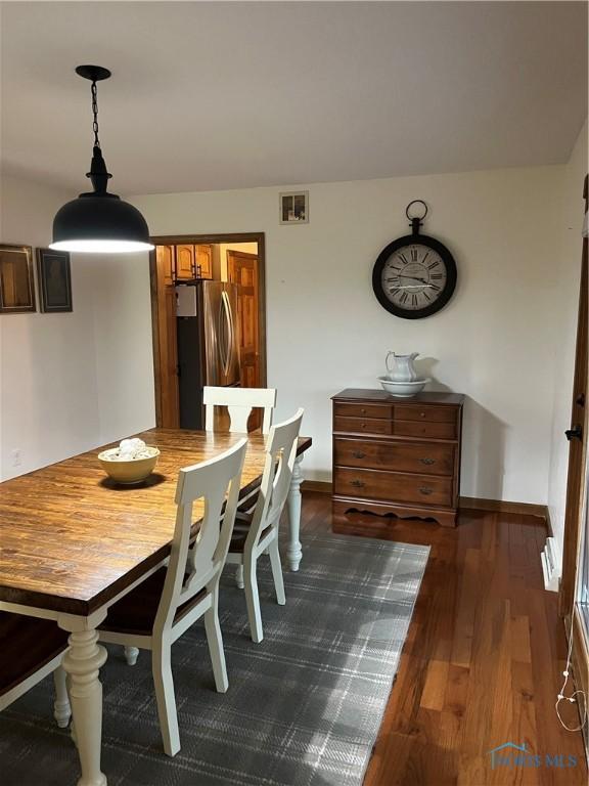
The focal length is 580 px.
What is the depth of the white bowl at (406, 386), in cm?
403.5
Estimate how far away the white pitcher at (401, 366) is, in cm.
404.3
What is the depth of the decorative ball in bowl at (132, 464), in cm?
237.5
